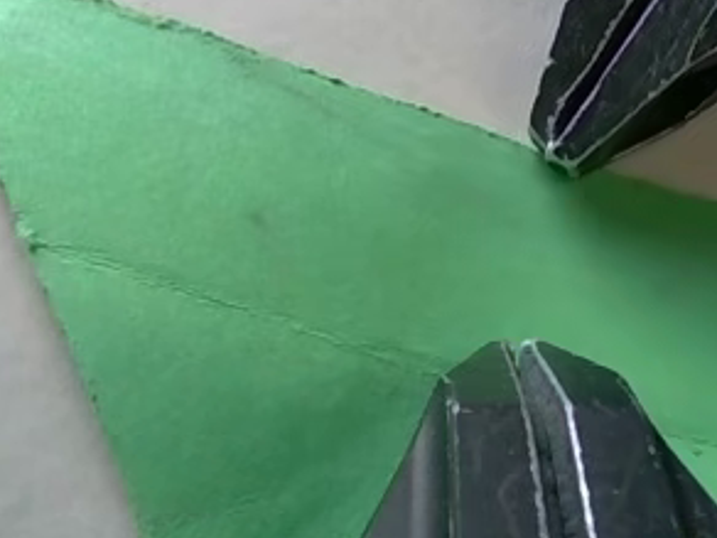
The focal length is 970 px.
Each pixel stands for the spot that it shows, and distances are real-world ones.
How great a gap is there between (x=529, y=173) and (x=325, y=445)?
44 mm

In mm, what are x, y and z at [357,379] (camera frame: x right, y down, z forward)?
(0, 11, 94)

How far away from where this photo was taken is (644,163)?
0.391 ft

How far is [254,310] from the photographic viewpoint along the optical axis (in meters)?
0.096

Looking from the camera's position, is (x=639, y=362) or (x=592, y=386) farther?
(x=639, y=362)

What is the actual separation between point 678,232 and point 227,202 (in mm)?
54

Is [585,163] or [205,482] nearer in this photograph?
[205,482]

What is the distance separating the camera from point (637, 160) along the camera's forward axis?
11.9cm

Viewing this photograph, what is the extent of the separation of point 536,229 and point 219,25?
4.4cm

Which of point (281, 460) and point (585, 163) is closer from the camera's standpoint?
point (281, 460)

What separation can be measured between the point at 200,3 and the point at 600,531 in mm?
82

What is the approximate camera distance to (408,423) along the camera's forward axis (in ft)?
0.305

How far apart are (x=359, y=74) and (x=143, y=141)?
0.027 m

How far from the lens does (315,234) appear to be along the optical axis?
101 millimetres

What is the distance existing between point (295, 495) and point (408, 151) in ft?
0.143

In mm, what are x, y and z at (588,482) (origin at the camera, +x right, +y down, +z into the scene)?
(16, 15, 66)

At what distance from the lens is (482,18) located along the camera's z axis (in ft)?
0.409

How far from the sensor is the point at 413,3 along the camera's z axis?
12.4cm

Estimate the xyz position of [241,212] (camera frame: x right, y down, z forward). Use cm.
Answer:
(-1.2, -0.6, 10.2)

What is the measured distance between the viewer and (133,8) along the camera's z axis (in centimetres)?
11.6

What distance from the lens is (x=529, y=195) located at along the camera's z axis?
11.3cm
